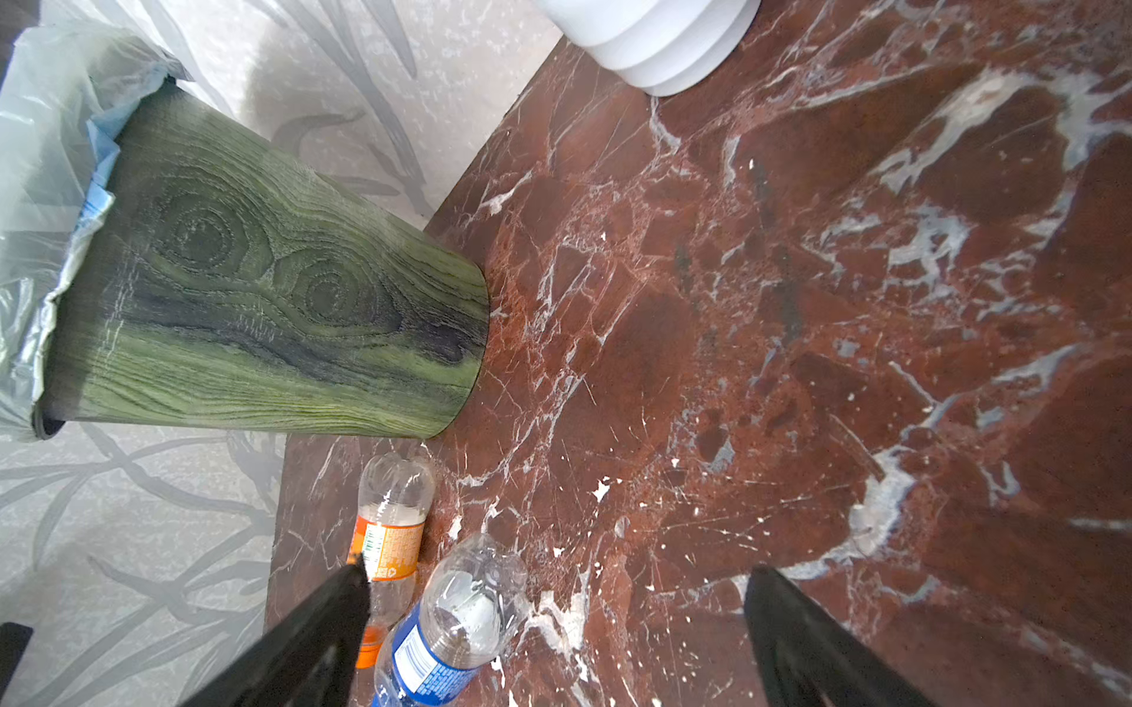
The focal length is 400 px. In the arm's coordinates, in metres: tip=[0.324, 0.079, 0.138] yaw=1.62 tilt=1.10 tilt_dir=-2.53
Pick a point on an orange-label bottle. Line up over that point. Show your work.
Orange-label bottle: at (387, 546)
Where the gripper would land: (752, 557)
Offset right in the image ≈ -0.269 m
Offset up in the image ≈ 0.001 m
Image right, in the arm's axes = (cos(yaw), sin(yaw)) = (cos(1.62), sin(1.62)) = (-0.049, 0.999)
Image up, in the arm's axes = (-sin(yaw), cos(yaw)) = (-0.999, -0.049)
Move = offset right × image right + offset up × image up = -0.269 × (-0.049, 0.999) + 0.001 × (-0.999, -0.049) = (0.012, -0.269) m
Goal = tip + move = (0.324, 0.079) + (0.012, -0.269) = (0.336, -0.190) m
Length of the move = √(0.012² + (-0.269)²) = 0.269 m
Lined up to begin with (within 0.02 m)? 0.269 ≥ 0.02, so no
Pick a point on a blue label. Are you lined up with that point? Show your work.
Blue label: at (430, 681)
Where the gripper would land: (752, 557)
Offset right in the image ≈ -0.179 m
Offset up in the image ≈ -0.066 m
Image right, in the arm's axes = (cos(yaw), sin(yaw)) = (cos(1.62), sin(1.62)) = (-0.049, 0.999)
Image up, in the arm's axes = (-sin(yaw), cos(yaw)) = (-0.999, -0.049)
Move = offset right × image right + offset up × image up = -0.179 × (-0.049, 0.999) + (-0.066) × (-0.999, -0.049) = (0.075, -0.176) m
Goal = tip + move = (0.324, 0.079) + (0.075, -0.176) = (0.399, -0.097) m
Length of the move = √(0.075² + (-0.176)²) = 0.191 m
Lined up (within 0.02 m)? 0.191 ≥ 0.02, so no
